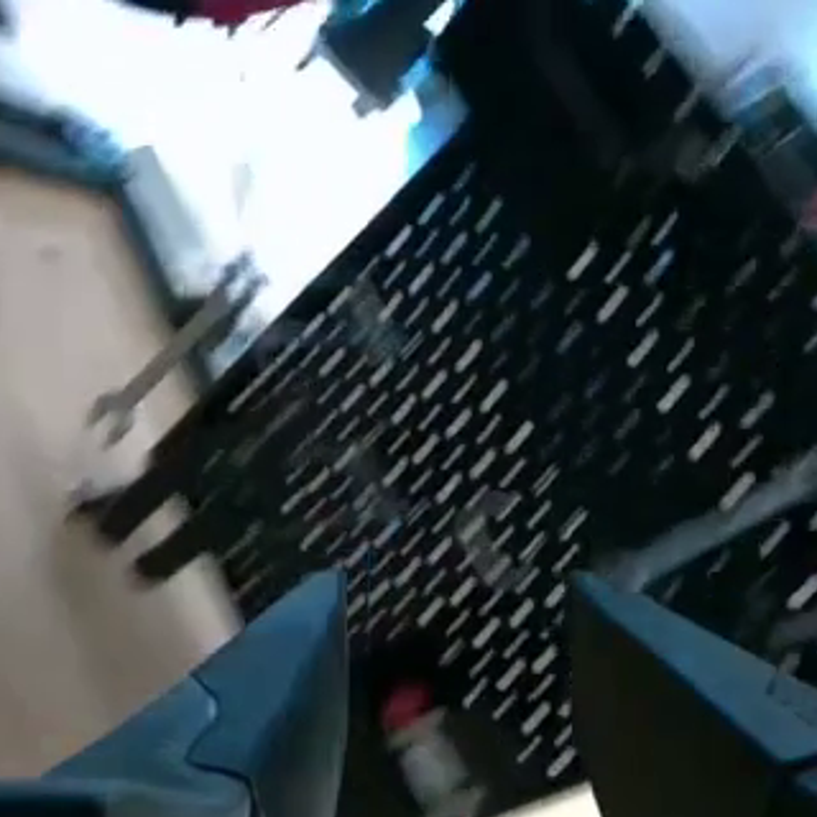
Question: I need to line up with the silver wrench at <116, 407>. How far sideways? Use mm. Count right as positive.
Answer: -171

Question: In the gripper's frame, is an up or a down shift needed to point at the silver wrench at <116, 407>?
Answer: down

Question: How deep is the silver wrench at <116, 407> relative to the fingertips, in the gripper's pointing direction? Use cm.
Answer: 38.2

